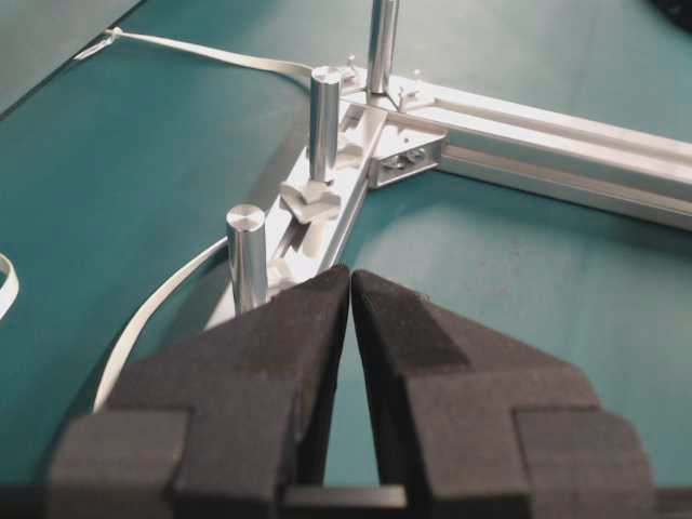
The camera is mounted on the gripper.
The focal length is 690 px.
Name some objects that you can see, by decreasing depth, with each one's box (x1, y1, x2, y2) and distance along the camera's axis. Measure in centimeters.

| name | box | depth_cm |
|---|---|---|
| aluminum profile rail | [388, 77, 692, 230] | 33.6 |
| silver metal cylinder | [368, 0, 399, 94] | 33.1 |
| aluminum profile rail | [205, 103, 387, 329] | 28.0 |
| silver metal cylinder | [309, 67, 342, 182] | 27.4 |
| white strap | [93, 238, 227, 412] | 27.3 |
| silver metal cylinder | [226, 204, 268, 315] | 21.9 |

